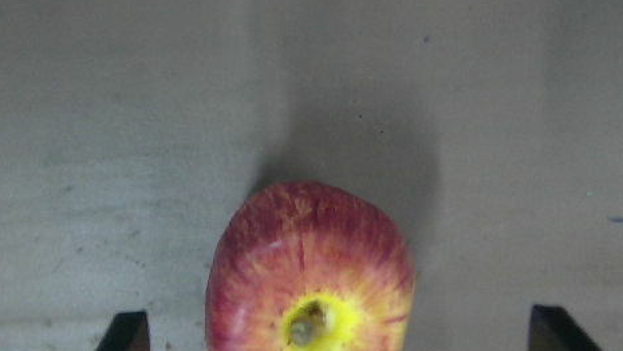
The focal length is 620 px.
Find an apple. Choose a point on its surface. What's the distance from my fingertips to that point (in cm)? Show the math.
Where the fingertips would meet: at (336, 329), depth ~ 16.0 cm
Apple: at (311, 284), depth ~ 17.3 cm
Ahead = object depth - fingertip depth = 17.3 - 16.0 = 1.3 cm
Right of the fingertips ~ -0.6 cm
Down from the fingertips ~ -0.7 cm
Distance = sqrt(ahead**2 + right**2 + down**2) = sqrt(1.3**2 + (-0.6)**2 + (-0.7)**2) = 1.6 cm
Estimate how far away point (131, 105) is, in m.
0.22
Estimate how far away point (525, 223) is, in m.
0.23
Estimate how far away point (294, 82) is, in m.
0.22
